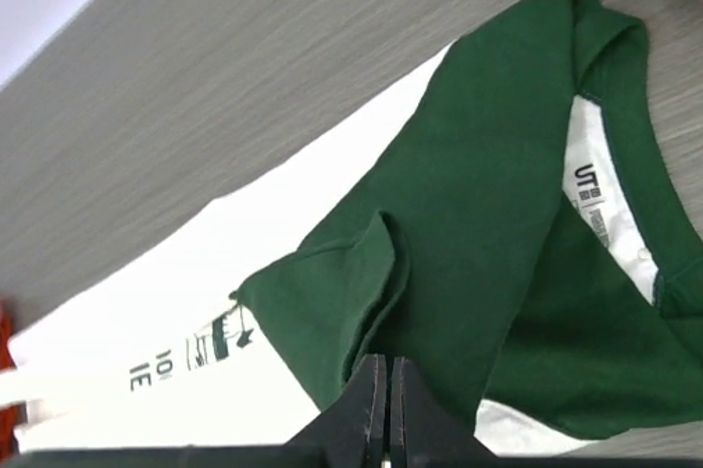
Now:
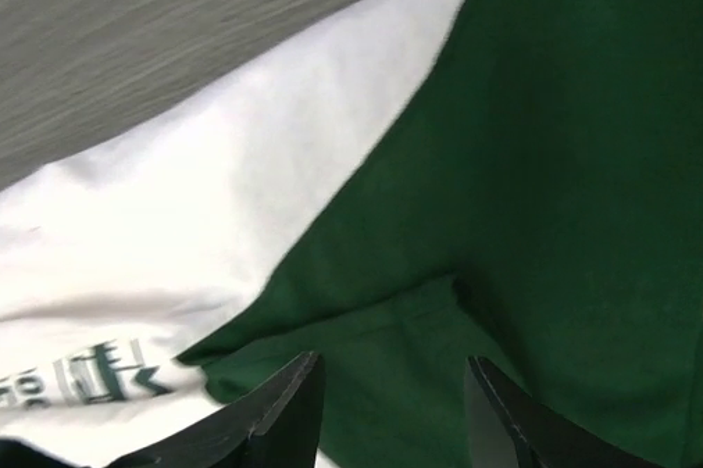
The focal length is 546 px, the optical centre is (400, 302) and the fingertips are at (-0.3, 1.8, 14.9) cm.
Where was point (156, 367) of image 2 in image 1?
[251, 329]
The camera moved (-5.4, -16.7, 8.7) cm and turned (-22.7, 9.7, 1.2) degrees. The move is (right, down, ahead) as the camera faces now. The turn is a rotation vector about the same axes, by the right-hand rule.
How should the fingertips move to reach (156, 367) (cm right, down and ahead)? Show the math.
In image 1: (251, 329)
Lens distortion: small
Corrected for the turn = (251, 329) rotated by (22.7, -9.7, -1.2) degrees = (130, 103)
Disparity in y = 103 − 367 = -264 px
Pixels from centre = 103 − 302 = -199 px
Depth = (focal length × move down − pixels from centre × move ahead) / disparity = (546 × (-16.7) − (-199) × 8.7) / (-264) = (-9118.2 − (-1731.3)) / (-264) = -7386.9 / (-264) = 28.0 cm
Right of the camera = (x − centre x) × depth / focal length = (156 − 400) × 28.0 / 546 = -12.5 cm
Down from the camera = (y − centre y) × depth / focal length = (367 − 302) × 28.0 / 546 = 3.3 cm
From the fingertips = (right, down, depth) − fingertips = (-12.5, 3.3, 28.0) − (-0.3, 1.8, 14.9) = (-12.2, 1.5, 13.1) cm
Between the fingers? no
